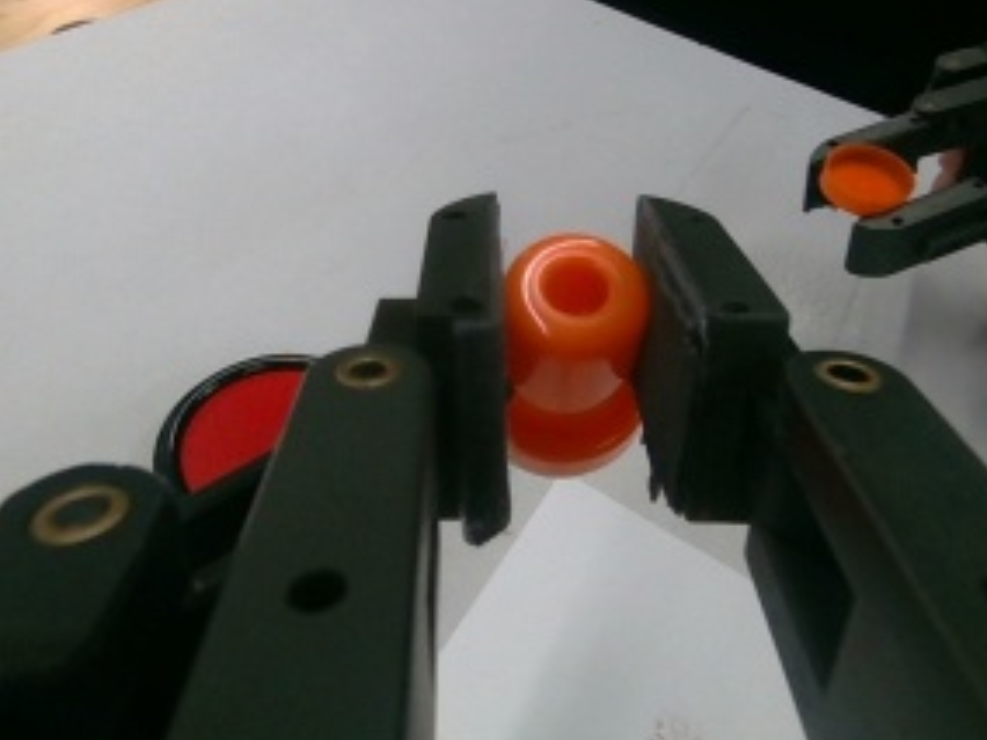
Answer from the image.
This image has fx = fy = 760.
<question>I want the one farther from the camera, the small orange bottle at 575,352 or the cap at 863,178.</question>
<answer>the cap</answer>
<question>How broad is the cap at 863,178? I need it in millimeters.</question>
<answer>around 27 millimeters</answer>
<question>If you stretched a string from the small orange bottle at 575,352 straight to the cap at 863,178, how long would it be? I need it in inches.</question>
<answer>around 7.1 inches</answer>
